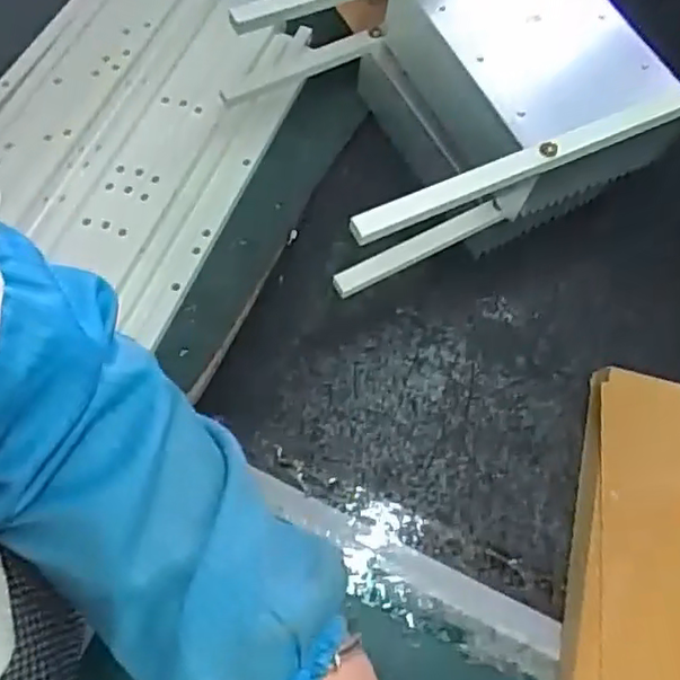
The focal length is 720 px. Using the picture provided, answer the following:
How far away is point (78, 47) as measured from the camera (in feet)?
1.794

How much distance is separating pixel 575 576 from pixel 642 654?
0.053 meters

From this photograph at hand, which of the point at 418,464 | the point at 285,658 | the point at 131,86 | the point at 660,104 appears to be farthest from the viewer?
the point at 131,86

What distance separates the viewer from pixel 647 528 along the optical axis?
0.459 metres

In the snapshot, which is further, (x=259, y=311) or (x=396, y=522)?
(x=259, y=311)

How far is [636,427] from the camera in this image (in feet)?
1.542

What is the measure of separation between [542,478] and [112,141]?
0.374 meters

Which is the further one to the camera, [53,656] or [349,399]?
[349,399]

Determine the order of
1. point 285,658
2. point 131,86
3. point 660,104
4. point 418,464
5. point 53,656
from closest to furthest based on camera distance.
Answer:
point 285,658, point 53,656, point 660,104, point 418,464, point 131,86

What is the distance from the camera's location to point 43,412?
26.8 centimetres

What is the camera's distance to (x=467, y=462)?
1.561 ft

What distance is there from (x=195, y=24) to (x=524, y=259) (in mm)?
315

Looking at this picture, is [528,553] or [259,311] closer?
[528,553]

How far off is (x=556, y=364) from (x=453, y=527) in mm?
133

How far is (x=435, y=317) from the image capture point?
1.647ft

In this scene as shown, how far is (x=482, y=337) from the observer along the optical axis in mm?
503

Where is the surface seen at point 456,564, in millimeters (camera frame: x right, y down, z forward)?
(71, 137, 453)

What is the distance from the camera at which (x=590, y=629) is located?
43.8 centimetres

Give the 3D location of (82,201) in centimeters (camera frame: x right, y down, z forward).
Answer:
(-17.4, -9.4, 48.6)

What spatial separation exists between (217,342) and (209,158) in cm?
13.2

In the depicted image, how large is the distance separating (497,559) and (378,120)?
32.5cm

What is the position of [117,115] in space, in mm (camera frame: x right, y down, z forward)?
(-162, -163, 519)

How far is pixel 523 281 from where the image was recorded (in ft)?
1.700
